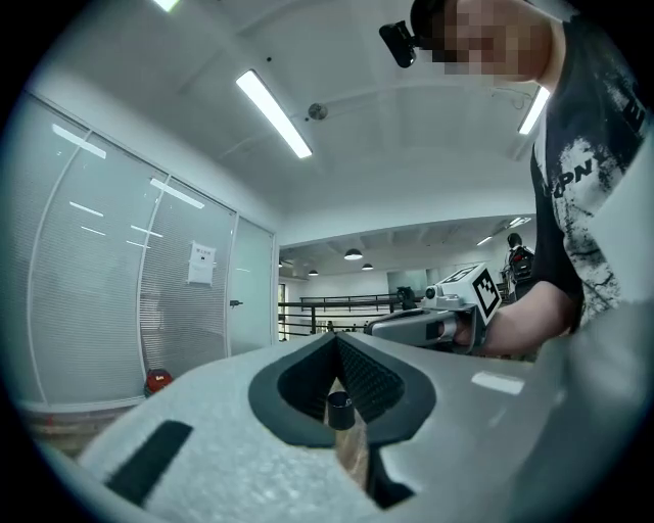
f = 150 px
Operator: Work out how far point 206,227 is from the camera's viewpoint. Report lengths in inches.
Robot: around 62.8 inches
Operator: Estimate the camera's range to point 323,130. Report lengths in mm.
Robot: around 2054 millimetres
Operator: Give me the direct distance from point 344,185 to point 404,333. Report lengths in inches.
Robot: around 123.7 inches
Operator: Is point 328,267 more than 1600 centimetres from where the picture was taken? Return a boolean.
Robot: false
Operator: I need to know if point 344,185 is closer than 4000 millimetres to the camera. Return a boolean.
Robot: true
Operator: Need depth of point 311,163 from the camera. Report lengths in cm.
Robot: around 271.6 centimetres
